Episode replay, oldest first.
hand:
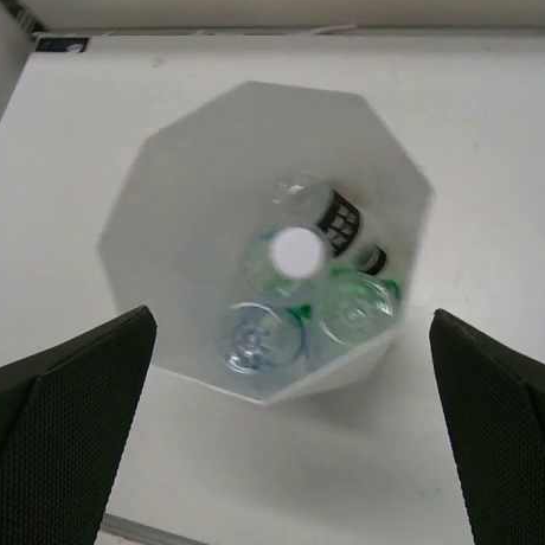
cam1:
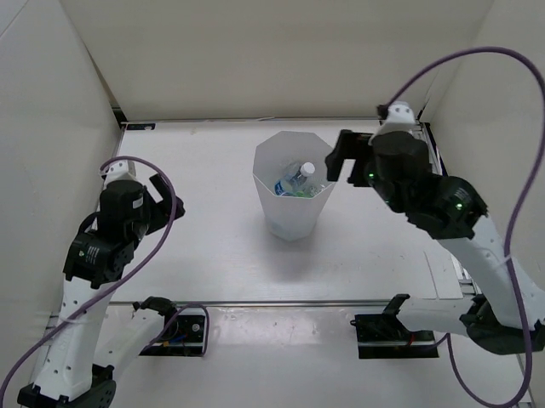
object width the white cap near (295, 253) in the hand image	3.8 centimeters
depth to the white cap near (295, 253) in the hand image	29.4 centimeters
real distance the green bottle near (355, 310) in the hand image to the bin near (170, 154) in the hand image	17.7 centimeters
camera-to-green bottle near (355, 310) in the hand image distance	36.1 centimeters
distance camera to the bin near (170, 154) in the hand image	32.3 centimeters
